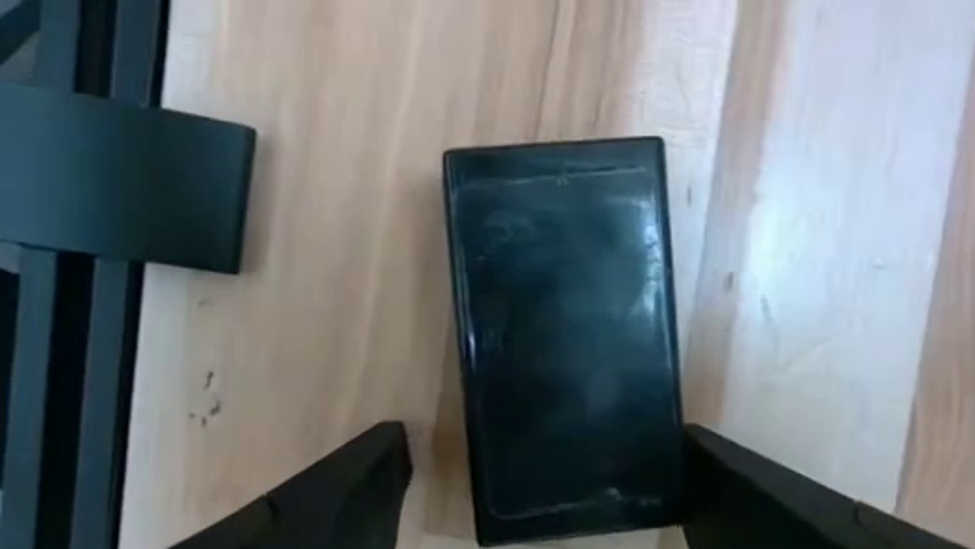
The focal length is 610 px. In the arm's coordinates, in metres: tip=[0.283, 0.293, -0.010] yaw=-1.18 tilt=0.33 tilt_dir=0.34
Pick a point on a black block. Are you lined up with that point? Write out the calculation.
Black block: at (562, 340)
Going straight down, the gripper lands at: (539, 447)
Gap right in the picture ≈ 0.000 m
Gap up in the picture ≈ 0.019 m
Picture right, in the arm's axes = (cos(yaw), sin(yaw)) = (cos(-1.18), sin(-1.18)) = (0.381, -0.925)
Picture up, in the arm's axes = (-sin(yaw), cos(yaw)) = (0.925, 0.381)
Move = gap right * picture right + gap up * picture up = 0.000 * (0.381, -0.925) + 0.019 * (0.925, 0.381) = (0.018, 0.007) m
Goal = tip + move = (0.283, 0.293) + (0.018, 0.007) = (0.301, 0.300) m
Distance to move = sqrt(0.018^2 + 0.007^2) = 0.019 m
Lined up (within 0.02 m)? 0.019 < 0.02, so yes
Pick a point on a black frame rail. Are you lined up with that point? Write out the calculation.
Black frame rail: at (33, 397)
Going straight down, the gripper lands at: (539, 447)
Gap right in the picture ≈ -0.085 m
Gap up in the picture ≈ 0.010 m
Picture right, in the arm's axes = (cos(yaw), sin(yaw)) = (cos(-1.18), sin(-1.18)) = (0.381, -0.925)
Picture up, in the arm's axes = (-sin(yaw), cos(yaw)) = (0.925, 0.381)
Move = gap right * picture right + gap up * picture up = -0.085 * (0.381, -0.925) + 0.010 * (0.925, 0.381) = (-0.023, 0.082) m
Goal = tip + move = (0.283, 0.293) + (-0.023, 0.082) = (0.260, 0.375) m
Distance to move = sqrt((-0.023)^2 + 0.082^2) = 0.085 m
Lined up (within 0.02 m)? 0.085 >= 0.02, so no
